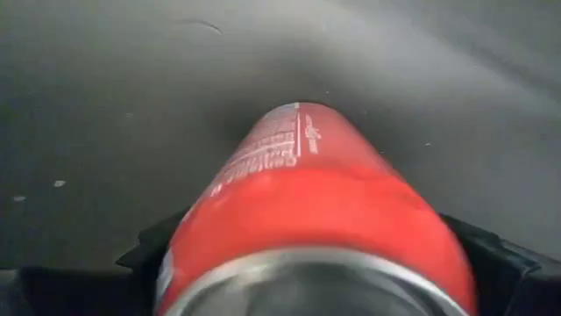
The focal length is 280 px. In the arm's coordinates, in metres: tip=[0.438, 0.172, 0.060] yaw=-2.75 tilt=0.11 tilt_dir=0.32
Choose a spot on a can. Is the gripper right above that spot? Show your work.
Can: at (310, 237)
Going straight down, the gripper lands at: (310, 156)
Error right in the image: about 0.000 m
Error up in the image: about 0.025 m (as if seen from straight overhead; perspective puts the point's pixel below the landing spot)
Image right, in the arm's axes = (cos(yaw), sin(yaw)) = (cos(-2.75), sin(-2.75)) = (-0.924, -0.382)
Image up, in the arm's axes = (-sin(yaw), cos(yaw)) = (0.382, -0.924)
Move = error right * image right + error up * image up = 0.000 * (-0.924, -0.382) + 0.025 * (0.382, -0.924) = (0.010, -0.023) m
New position = tip + move = (0.438, 0.172) + (0.010, -0.023) = (0.448, 0.149) m
Length of the move = sqrt(0.010^2 + (-0.023)^2) = 0.025 m
Lined up (within 0.02 m)? 0.025 >= 0.02, so no
